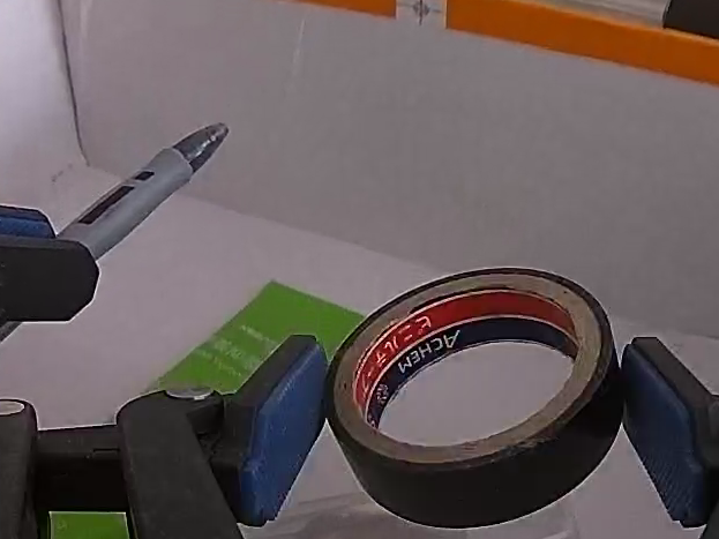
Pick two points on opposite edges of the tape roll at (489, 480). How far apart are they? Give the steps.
True size ≈ 4.4 cm
Opposite edges: (335, 434), (616, 364)
Apparent size = √((616 - 335)² + (434 - 364)²) = 290 px
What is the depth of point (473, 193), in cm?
26.4
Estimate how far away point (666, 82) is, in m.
0.224
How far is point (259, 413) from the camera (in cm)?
10.1
